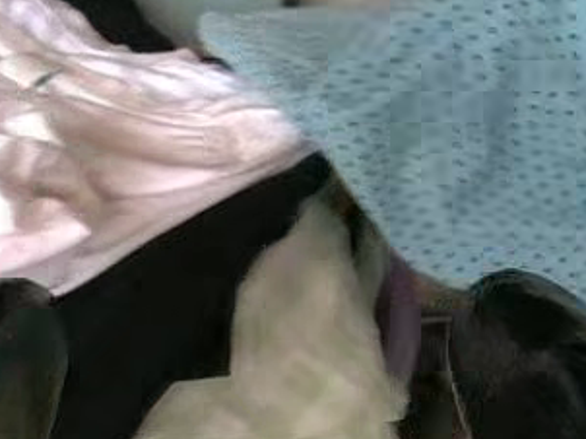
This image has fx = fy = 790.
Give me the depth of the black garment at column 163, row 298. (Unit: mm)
244 mm
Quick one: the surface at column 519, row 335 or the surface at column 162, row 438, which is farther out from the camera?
The surface at column 162, row 438
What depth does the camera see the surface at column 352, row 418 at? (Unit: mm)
260 mm
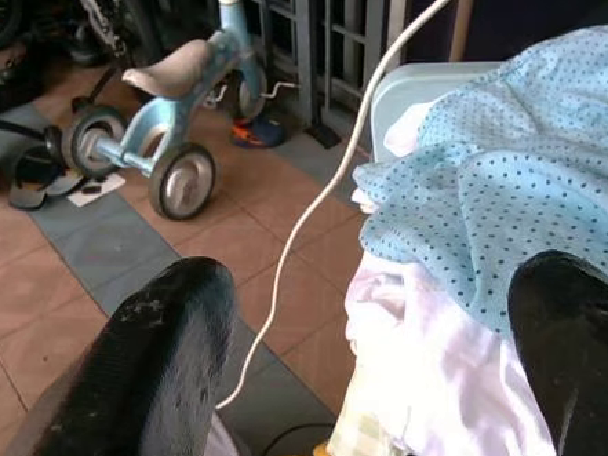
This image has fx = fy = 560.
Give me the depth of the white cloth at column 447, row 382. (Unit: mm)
202 mm
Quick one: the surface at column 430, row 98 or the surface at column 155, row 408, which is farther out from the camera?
The surface at column 430, row 98
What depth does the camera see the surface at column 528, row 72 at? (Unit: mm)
381 mm
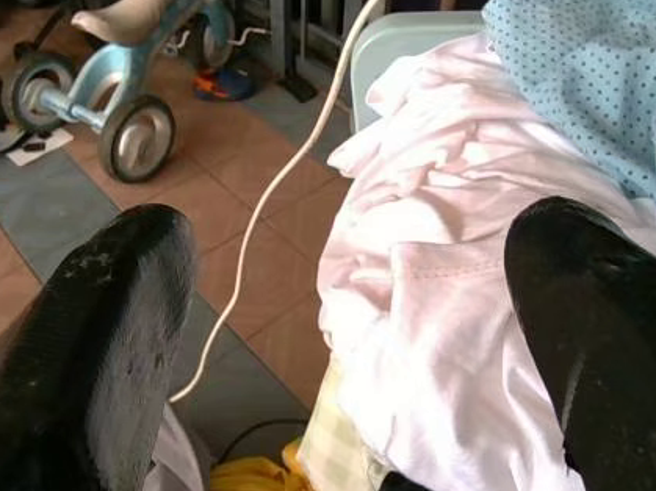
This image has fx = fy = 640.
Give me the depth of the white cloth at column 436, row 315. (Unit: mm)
216 mm
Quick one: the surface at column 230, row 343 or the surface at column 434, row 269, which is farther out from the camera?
The surface at column 230, row 343
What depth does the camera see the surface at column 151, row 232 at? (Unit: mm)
84 mm
